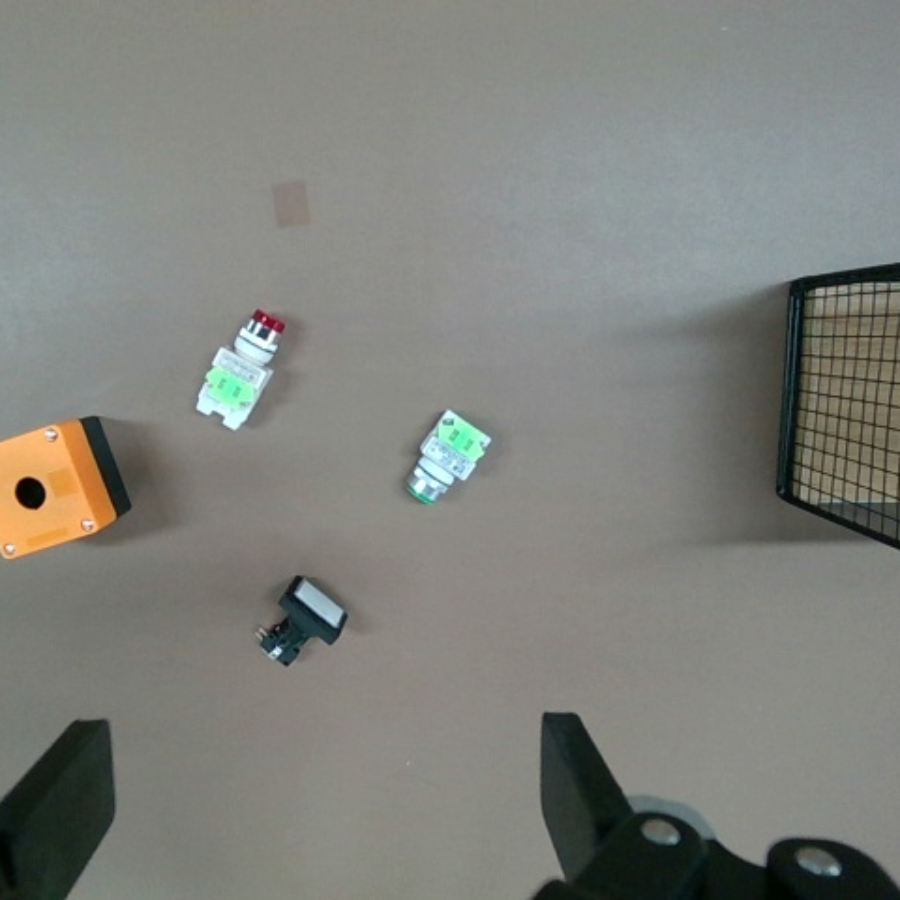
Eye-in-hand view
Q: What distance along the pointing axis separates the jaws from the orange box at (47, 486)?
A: About 32.0 centimetres, forward only.
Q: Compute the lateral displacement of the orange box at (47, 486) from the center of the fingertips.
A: From here, 21.0 centimetres to the left.
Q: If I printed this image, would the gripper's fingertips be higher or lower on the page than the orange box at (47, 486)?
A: The gripper's fingertips are lower in the image.
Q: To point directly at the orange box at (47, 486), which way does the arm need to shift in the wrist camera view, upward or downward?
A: In the picture, up.
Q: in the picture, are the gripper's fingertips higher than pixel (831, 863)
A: Yes.
